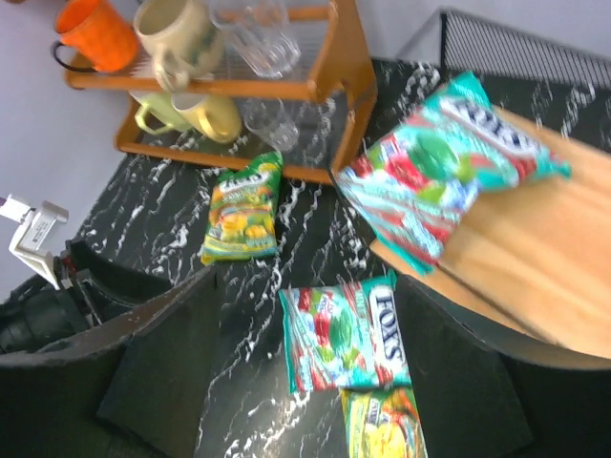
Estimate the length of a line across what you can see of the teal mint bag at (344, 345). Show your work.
Physical size ~ 12.0 cm
Edges: (336, 286), (350, 386)
Apparent size = sqrt((350 - 336)**2 + (386 - 286)**2) = 101 px
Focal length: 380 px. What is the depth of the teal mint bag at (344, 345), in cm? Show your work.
Depth = focal length * physical size / apparent size = 380 * 12.0 / 101 = 45.1 cm
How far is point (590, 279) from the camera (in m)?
0.271
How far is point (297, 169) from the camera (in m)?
0.572
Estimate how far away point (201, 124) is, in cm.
55.8
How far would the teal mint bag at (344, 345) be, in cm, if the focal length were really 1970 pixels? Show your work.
Depth = focal length * physical size / apparent size = 1970 * 12.0 / 101 = 234.1 cm
